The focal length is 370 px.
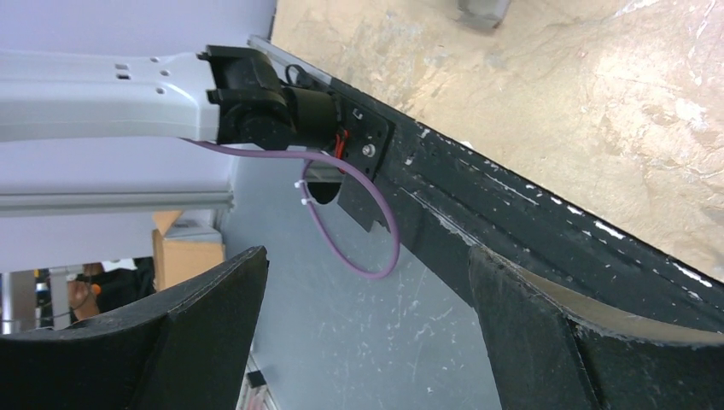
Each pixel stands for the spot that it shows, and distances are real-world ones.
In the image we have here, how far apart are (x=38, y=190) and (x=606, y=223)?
0.71m

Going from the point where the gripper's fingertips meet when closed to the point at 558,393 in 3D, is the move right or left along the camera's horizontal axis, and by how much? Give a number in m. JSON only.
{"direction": "right", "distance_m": 0.043}

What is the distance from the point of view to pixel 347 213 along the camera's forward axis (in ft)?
1.39

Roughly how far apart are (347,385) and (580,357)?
0.42 meters

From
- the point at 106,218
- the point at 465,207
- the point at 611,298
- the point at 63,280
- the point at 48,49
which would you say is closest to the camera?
the point at 611,298

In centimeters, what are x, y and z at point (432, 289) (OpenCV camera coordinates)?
(5.7, 7.2, 33.5)

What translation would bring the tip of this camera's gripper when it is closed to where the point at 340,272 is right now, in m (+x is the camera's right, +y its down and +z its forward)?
(-0.032, 0.048, 0.296)

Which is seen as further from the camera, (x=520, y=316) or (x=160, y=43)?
(x=160, y=43)

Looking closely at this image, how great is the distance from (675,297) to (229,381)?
23.2 centimetres

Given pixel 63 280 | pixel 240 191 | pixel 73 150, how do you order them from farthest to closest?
pixel 63 280
pixel 240 191
pixel 73 150

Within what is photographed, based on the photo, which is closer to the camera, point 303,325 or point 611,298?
point 611,298

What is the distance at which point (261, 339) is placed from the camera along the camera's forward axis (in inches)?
24.86

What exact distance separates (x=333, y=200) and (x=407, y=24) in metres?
0.21

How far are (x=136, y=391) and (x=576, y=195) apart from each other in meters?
0.26

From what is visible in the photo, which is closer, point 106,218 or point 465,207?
point 465,207

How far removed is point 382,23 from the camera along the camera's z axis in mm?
376

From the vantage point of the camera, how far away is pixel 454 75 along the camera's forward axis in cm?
31.3

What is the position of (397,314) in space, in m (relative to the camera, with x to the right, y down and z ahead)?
(0.029, 0.105, 0.371)

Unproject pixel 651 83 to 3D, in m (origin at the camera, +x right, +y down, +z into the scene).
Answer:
(0.161, -0.072, 0.209)

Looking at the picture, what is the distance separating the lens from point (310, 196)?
482mm

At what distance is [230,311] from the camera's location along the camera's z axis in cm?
11.2

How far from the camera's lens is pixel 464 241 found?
0.992 feet

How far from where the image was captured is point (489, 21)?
285mm

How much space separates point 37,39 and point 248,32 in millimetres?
276

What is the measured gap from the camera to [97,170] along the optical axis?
1.895 ft

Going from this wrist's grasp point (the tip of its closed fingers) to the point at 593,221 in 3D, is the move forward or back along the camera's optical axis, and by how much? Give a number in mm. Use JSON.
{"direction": "forward", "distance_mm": 86}

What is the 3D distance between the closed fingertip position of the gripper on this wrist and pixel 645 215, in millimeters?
178
